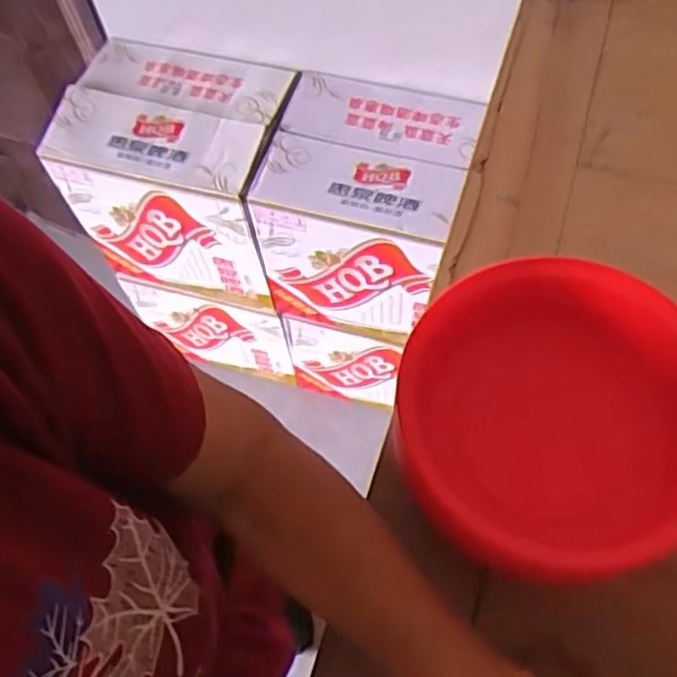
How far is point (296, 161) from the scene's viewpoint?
0.897m

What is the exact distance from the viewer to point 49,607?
0.870ft

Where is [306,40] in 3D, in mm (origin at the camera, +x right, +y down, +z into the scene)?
(-50, -457, 1090)

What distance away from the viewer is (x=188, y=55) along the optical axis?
102.1 cm

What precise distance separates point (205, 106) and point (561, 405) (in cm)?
70.8

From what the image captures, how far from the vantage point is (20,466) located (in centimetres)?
25.3

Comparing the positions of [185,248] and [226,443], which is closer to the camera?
[226,443]

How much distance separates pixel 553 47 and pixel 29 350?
0.535 meters

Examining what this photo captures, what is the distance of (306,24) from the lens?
105.4cm

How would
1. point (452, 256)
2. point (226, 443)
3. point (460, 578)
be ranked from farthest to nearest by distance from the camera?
point (452, 256)
point (460, 578)
point (226, 443)

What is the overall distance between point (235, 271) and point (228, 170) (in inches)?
7.49

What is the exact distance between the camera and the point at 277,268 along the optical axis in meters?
1.023

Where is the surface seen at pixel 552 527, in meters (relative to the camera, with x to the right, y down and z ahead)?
(0.119, 0.105, 0.395)

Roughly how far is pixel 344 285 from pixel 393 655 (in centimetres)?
70.5

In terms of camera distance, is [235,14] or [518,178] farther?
[235,14]

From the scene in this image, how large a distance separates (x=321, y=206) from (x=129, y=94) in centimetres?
34.2

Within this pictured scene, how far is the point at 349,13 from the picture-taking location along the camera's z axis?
1.004 metres

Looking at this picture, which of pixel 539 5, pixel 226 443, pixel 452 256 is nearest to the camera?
pixel 226 443

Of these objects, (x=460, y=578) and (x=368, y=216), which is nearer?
(x=460, y=578)

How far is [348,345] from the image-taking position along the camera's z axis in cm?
116.9

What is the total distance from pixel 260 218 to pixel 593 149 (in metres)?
0.458

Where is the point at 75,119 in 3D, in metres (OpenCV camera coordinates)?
(-0.354, -0.295, 0.954)

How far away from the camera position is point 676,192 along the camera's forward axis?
0.545m
